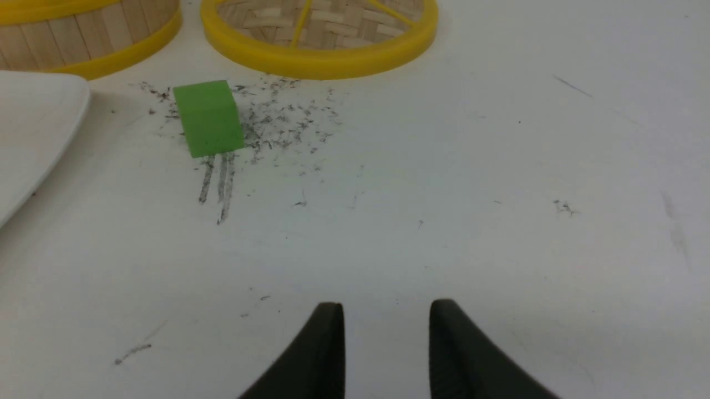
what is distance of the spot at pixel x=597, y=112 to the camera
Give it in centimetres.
40
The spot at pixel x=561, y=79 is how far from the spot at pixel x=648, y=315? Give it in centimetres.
24
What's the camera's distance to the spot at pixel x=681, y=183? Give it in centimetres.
34
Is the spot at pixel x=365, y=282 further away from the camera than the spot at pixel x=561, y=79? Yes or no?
no
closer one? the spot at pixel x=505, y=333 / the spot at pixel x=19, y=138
spot at pixel x=505, y=333
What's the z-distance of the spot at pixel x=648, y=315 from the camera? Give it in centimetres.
26
